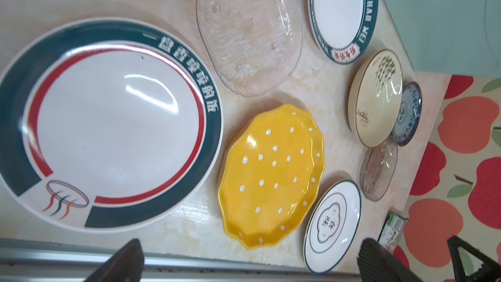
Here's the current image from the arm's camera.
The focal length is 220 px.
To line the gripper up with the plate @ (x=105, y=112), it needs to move 13.2 centimetres to the left.
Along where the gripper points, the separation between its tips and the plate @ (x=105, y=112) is 12.6 centimetres.
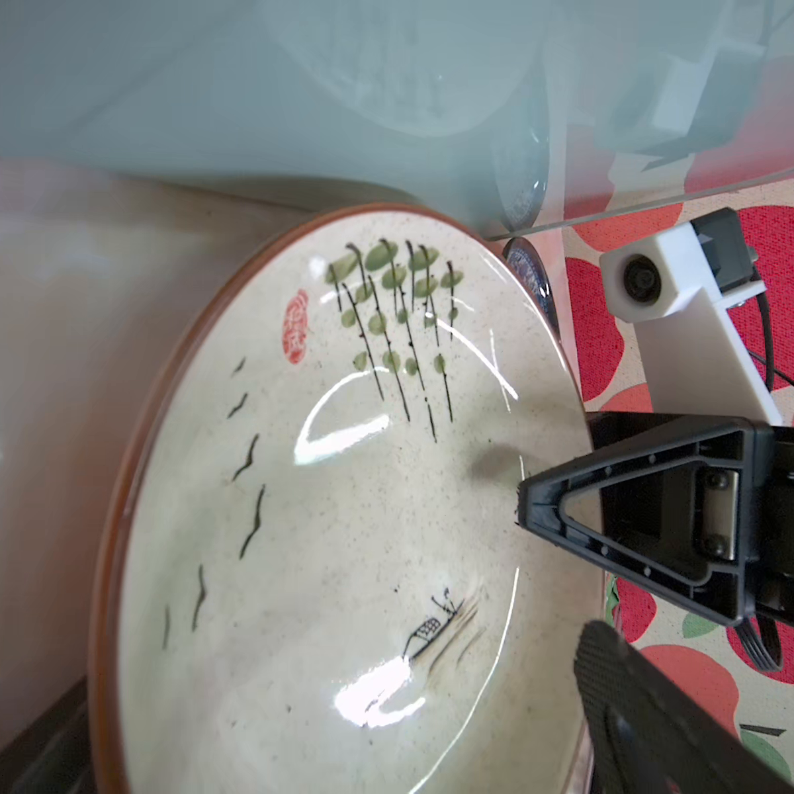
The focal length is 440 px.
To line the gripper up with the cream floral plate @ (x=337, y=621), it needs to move 0.9 centimetres to the left.
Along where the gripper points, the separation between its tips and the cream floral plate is 2.4 centimetres.
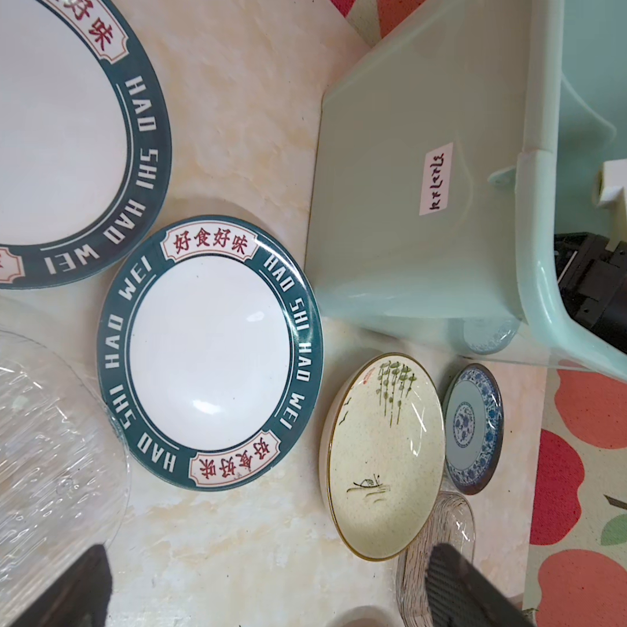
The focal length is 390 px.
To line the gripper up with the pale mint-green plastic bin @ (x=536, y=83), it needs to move 13.1 centimetres to the right.
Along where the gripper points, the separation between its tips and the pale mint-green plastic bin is 15.6 centimetres.
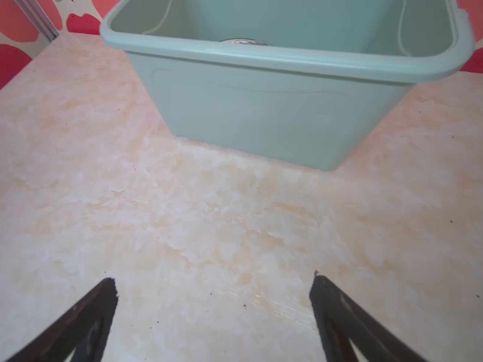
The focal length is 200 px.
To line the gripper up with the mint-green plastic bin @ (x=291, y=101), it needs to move 9.0 centimetres to the right.
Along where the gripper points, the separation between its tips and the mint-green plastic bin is 17.1 centimetres.
